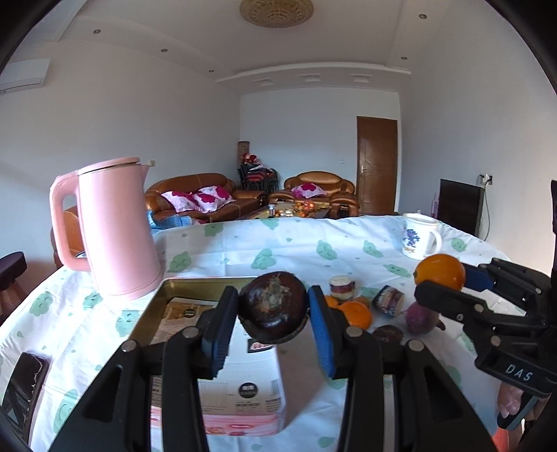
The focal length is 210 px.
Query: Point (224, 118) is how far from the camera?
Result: 3.84 m
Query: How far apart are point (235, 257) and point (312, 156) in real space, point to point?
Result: 4.17 m
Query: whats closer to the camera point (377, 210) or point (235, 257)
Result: point (235, 257)
